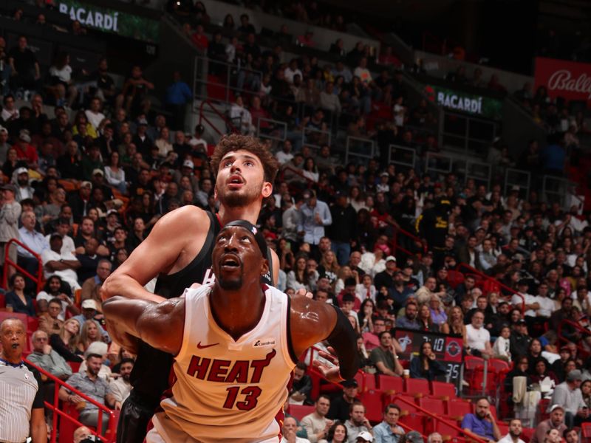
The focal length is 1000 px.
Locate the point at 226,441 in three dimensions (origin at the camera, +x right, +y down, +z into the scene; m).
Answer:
(-0.26, 0.82, 3.74)

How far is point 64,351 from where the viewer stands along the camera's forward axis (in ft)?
35.8

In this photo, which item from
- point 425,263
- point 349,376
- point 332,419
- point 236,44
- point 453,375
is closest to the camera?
point 349,376

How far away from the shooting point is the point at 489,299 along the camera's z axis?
55.8ft

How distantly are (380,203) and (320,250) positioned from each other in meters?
3.18

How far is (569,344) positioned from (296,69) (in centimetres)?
865

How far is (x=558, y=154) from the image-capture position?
77.8 ft

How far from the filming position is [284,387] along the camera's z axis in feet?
12.7

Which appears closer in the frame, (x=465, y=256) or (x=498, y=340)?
(x=498, y=340)

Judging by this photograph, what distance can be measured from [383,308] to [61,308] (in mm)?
5011

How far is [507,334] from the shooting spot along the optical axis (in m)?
15.8

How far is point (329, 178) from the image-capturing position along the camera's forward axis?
63.0 ft

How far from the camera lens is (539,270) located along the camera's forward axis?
62.0 ft

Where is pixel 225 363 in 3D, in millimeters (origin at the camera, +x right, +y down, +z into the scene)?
(-248, 505, 3559)

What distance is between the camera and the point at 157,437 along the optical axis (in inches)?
153

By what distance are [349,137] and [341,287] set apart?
664 cm

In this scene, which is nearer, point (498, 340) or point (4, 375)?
point (4, 375)

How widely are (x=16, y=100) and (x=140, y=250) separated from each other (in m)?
13.0

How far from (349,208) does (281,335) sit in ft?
43.8

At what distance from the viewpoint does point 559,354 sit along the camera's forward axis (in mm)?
16719

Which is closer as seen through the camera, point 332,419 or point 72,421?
point 72,421

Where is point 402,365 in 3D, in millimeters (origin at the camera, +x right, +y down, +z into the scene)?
(1496, 2024, 14047)

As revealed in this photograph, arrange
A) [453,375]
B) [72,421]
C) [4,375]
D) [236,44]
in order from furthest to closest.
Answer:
1. [236,44]
2. [453,375]
3. [72,421]
4. [4,375]
